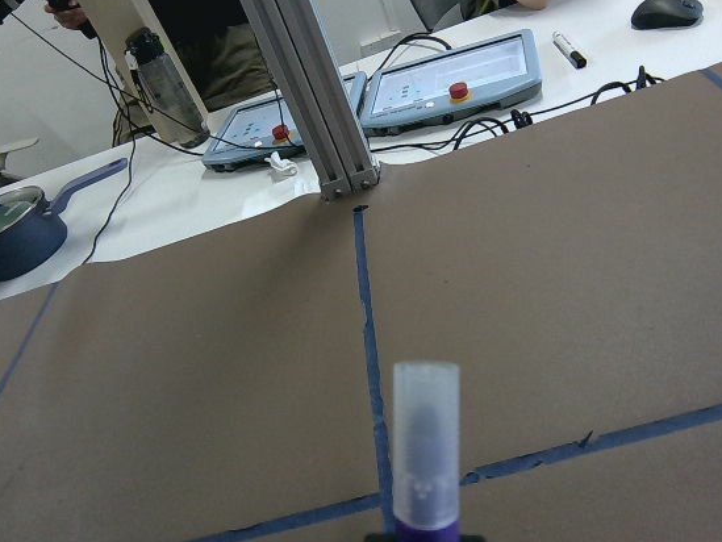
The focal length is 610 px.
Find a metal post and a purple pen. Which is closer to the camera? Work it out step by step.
Metal post: pixel (295, 63), depth ≈ 59.8 cm
Purple pen: pixel (425, 458), depth ≈ 13.4 cm
Comparison: 13.4 < 59.8
Closer: purple pen
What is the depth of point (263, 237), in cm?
69.1
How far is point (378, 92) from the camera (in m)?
1.084
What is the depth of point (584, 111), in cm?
67.7
